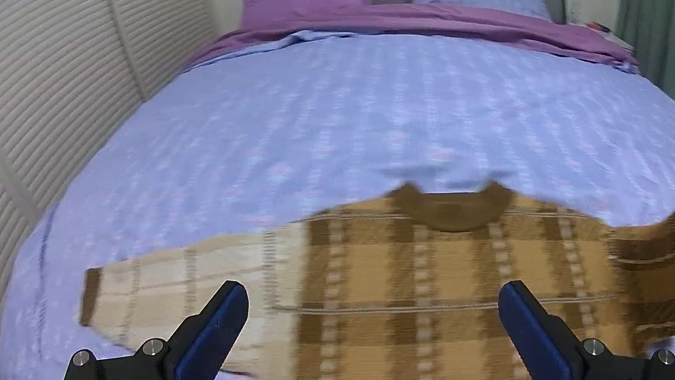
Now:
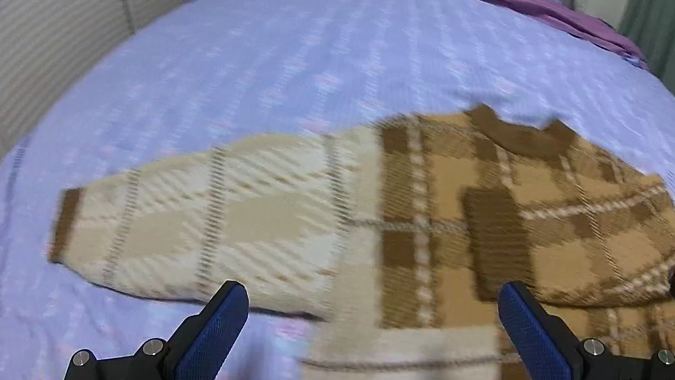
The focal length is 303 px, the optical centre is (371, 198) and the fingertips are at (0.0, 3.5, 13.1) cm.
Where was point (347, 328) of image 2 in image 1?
out of view
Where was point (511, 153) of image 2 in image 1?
[431, 230]
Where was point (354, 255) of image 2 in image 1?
[277, 333]
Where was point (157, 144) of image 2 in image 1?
[152, 235]
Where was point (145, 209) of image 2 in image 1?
[145, 291]
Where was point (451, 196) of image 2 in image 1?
[362, 282]
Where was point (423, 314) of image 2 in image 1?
out of view
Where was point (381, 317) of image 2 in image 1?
out of view
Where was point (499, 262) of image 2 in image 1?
[398, 340]
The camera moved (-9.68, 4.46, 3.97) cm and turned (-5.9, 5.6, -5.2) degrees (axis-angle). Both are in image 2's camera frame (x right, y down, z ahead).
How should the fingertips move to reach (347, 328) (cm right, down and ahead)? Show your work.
Same point in image 1: out of view, so can't triangulate
Depth ≈ 15.8 cm
Right of the camera ≈ -1.4 cm
Down from the camera ≈ 7.3 cm
Offset = (right, down, depth) - fingertips = (-1.4, 7.3, 15.8) - (0.0, 3.5, 13.1) = (-1.4, 3.8, 2.7) cm
Is that point where the fingertips would close? no
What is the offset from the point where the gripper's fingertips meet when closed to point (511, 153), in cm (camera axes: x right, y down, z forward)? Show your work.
Same point in image 1: (431, 230)
Lens distortion: too large to triangulate
Depth ≈ 24.7 cm
Right of the camera ≈ 12.4 cm
Down from the camera ≈ -4.0 cm
Offset = (right, down, depth) - fingertips = (12.4, -4.0, 24.7) - (0.0, 3.5, 13.1) = (12.4, -7.5, 11.6) cm
Is that point where the fingertips would close? no
